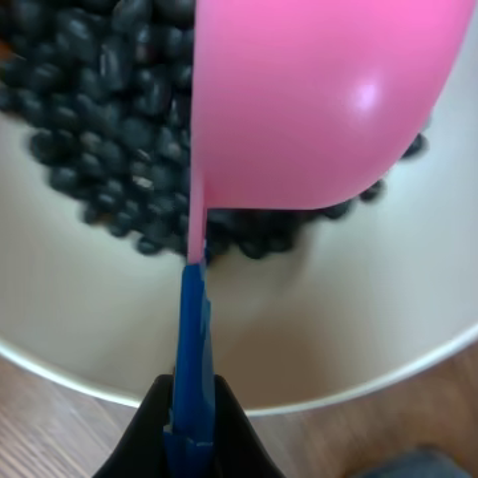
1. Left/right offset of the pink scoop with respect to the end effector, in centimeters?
right by 2.4 centimeters
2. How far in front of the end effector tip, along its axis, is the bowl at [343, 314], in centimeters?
3.3 centimeters
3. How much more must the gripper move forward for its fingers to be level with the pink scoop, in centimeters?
1.5 centimeters
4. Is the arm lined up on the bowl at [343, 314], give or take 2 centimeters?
no
